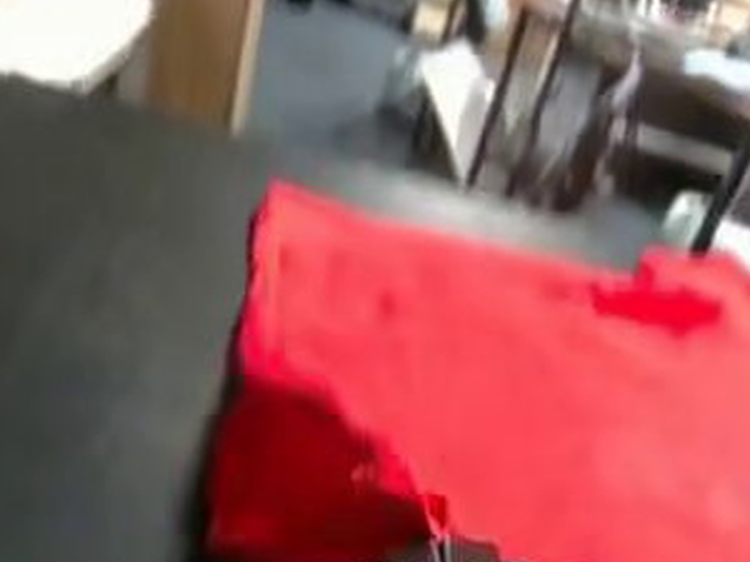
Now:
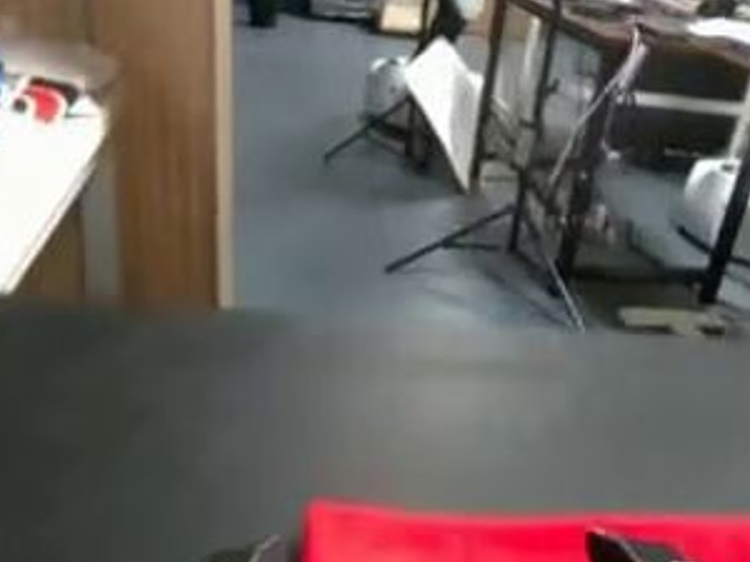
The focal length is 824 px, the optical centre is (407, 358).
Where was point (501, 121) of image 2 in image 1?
[505, 127]
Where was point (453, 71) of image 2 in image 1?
[470, 72]
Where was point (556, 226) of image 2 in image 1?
hidden
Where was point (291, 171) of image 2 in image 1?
[300, 134]
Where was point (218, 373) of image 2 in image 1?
[220, 156]
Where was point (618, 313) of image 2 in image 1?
hidden
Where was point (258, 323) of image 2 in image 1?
[256, 138]
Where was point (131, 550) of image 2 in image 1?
[143, 221]
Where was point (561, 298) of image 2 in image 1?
hidden
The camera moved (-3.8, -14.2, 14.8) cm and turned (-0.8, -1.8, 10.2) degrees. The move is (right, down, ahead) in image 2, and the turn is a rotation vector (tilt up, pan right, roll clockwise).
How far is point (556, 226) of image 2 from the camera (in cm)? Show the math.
Same point in image 1: hidden, so can't triangulate
Depth ≈ 249.6 cm
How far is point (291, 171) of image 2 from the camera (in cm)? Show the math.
Same point in image 1: (300, 134)
Lens distortion: small
Corrected for the turn = (300, 134) rotated by (0.8, 1.8, -10.2) degrees = (287, 143)
Parallax in y = 143 - 171 = -28 px
Pixels from centre = 143 - 358 = -215 px
Depth = (focal length * move down - pixels from centre * move ahead) / parallax = (824 * (-14.2) - (-215) * 14.8) / (-28) = (-11700.8 - (-3182)) / (-28) = -8518.8 / (-28) = 304.2 cm
